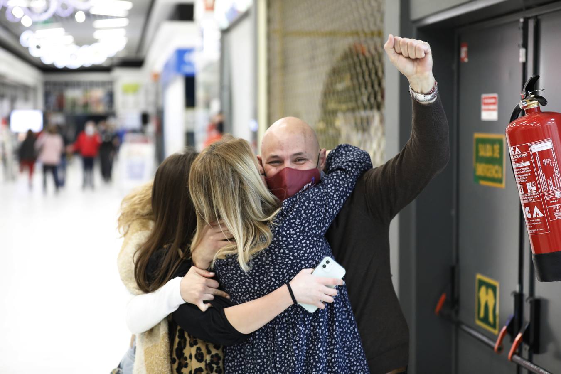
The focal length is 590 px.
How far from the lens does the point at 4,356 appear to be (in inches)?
162

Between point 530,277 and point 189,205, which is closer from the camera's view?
point 189,205

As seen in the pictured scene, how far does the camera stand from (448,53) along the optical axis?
296 centimetres

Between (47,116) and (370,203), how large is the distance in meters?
25.4

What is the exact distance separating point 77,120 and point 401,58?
34.9 m

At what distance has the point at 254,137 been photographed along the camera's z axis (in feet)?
20.6

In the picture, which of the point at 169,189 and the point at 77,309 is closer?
the point at 169,189

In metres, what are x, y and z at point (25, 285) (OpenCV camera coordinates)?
(-2.52, 0.97, 5.83)

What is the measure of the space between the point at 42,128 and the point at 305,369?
28.4 m

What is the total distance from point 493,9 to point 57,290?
15.5 feet

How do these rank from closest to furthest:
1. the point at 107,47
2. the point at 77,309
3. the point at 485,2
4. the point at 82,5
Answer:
the point at 485,2
the point at 77,309
the point at 82,5
the point at 107,47

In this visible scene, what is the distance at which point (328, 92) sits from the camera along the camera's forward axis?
14.6 feet

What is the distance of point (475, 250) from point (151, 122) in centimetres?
2560

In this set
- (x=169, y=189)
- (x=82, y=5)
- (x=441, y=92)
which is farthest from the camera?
(x=82, y=5)

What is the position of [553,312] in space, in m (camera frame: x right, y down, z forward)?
(1.08, 0.50, 2.33)

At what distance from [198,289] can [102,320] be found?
342cm

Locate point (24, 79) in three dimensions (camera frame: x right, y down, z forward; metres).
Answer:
(-11.72, -4.94, 26.97)

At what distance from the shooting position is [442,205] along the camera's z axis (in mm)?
3021

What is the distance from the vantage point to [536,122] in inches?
60.3

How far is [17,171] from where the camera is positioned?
68.7 ft

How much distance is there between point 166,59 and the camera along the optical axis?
18078 mm

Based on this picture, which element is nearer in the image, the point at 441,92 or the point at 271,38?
the point at 441,92

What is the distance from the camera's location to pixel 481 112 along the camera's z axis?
2.78m
